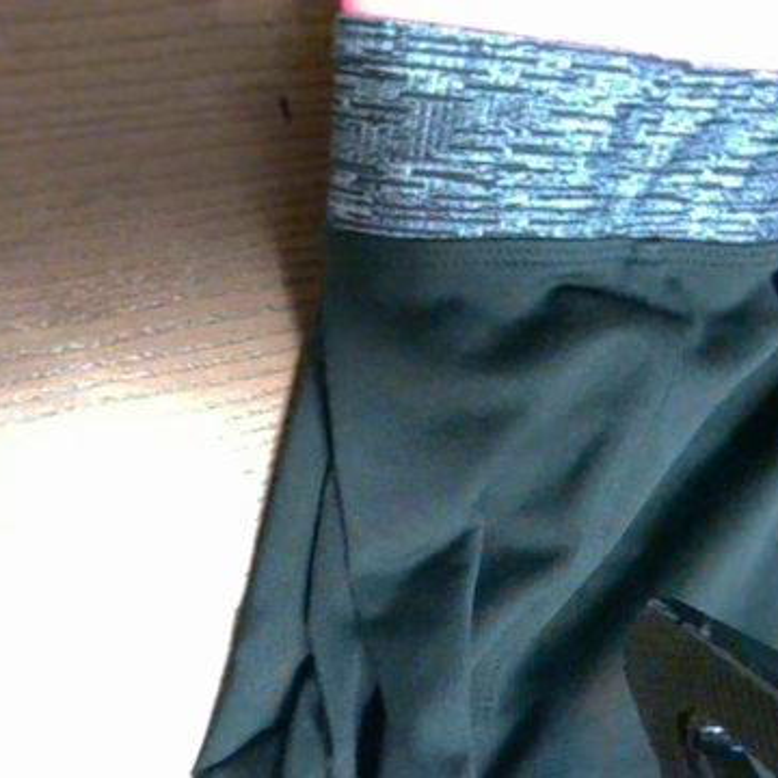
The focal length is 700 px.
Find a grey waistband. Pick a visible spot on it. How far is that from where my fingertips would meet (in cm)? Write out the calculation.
Where the fingertips would meet: at (291, 638), depth ~ 9.5 cm
Grey waistband: at (515, 137), depth ~ 15.5 cm
Forward = object depth - fingertip depth = 15.5 - 9.5 = 6.0 cm
Right of the fingertips ~ 4.9 cm
Down from the fingertips ~ -9.0 cm
Straight-line distance = sqrt(forward**2 + right**2 + down**2) = sqrt(6.0**2 + 4.9**2 + (-9.0)**2) = 11.9 cm
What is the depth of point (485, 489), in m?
0.182
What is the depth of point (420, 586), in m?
0.181
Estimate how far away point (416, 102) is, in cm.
14.7
